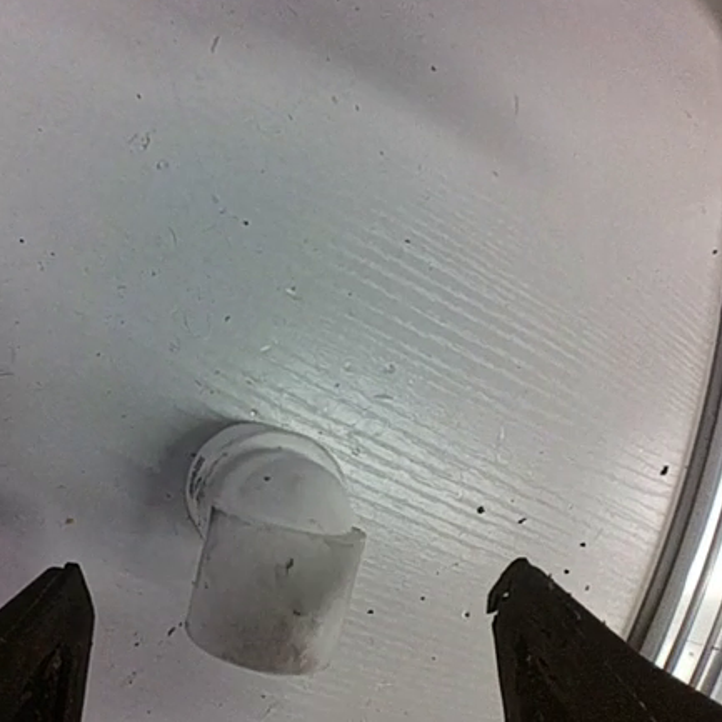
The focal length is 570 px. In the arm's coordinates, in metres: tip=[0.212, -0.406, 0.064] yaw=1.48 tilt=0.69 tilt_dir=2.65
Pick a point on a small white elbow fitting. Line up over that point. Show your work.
Small white elbow fitting: at (270, 512)
Where the gripper would land: (294, 592)
Error right in the picture ≈ -0.002 m
Error up in the picture ≈ 0.015 m
Picture right, in the arm's axes = (cos(yaw), sin(yaw)) = (cos(1.48), sin(1.48)) = (0.091, 0.996)
Picture up, in the arm's axes = (-sin(yaw), cos(yaw)) = (-0.996, 0.091)
Move = error right * picture right + error up * picture up = -0.002 * (0.091, 0.996) + 0.015 * (-0.996, 0.091) = (-0.015, -0.001) m
New position = tip + move = (0.212, -0.406) + (-0.015, -0.001) = (0.197, -0.407) m
Length of the move = sqrt((-0.015)^2 + (-0.001)^2) = 0.015 m
Lined up before moving (within 0.02 m)? 0.015 < 0.02, so yes
